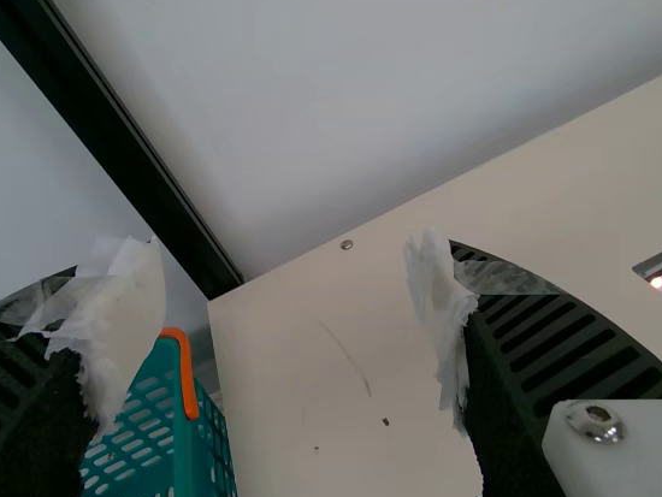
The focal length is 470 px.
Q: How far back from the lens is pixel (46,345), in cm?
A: Around 8.8 cm
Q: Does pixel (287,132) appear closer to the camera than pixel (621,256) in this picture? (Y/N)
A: N
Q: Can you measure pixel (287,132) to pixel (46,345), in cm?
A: Around 43.8 cm
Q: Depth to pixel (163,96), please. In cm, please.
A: Around 45.0 cm
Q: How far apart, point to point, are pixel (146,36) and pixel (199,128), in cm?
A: Around 9.5 cm
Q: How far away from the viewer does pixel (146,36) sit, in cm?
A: Around 41.7 cm
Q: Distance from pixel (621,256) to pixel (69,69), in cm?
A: Around 48.8 cm
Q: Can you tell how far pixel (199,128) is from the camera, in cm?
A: Around 47.5 cm
